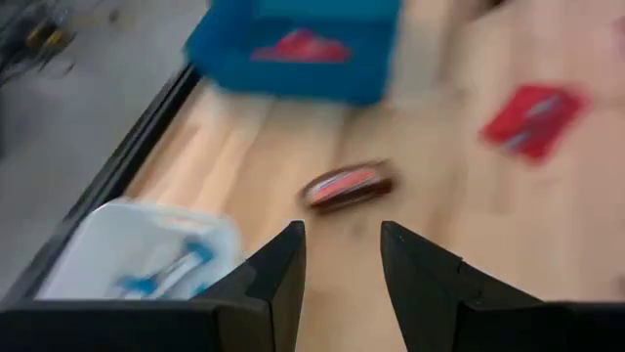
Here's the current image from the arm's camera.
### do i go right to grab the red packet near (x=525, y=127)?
Yes.

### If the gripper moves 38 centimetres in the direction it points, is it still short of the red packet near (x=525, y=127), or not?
No.

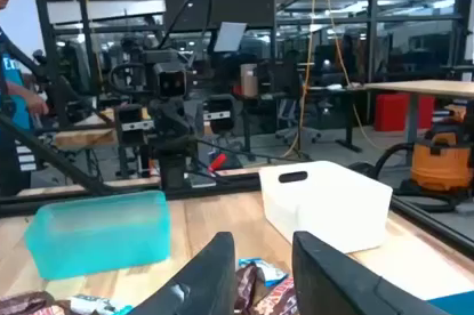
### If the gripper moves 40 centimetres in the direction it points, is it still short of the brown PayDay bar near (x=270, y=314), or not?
No.

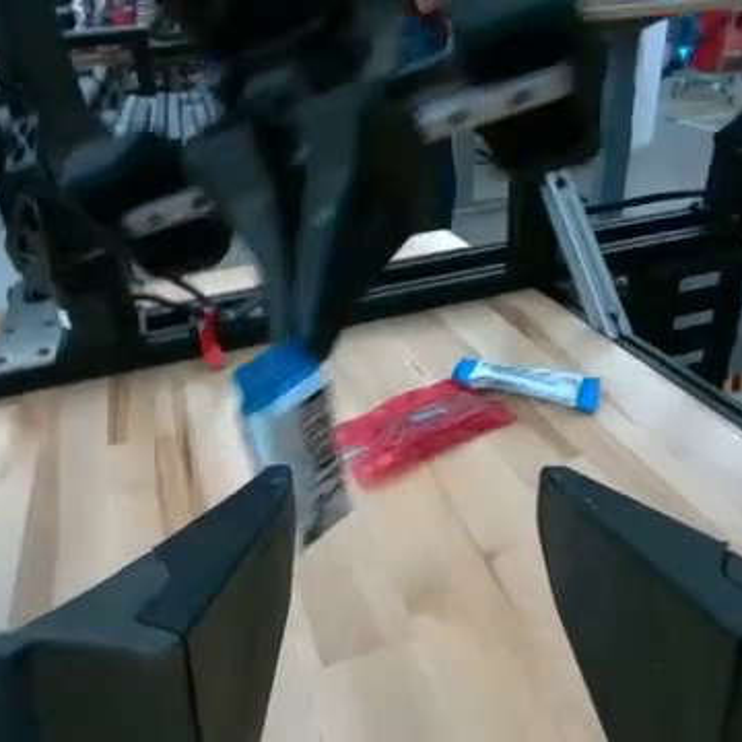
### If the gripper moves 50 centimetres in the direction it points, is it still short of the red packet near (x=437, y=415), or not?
No.

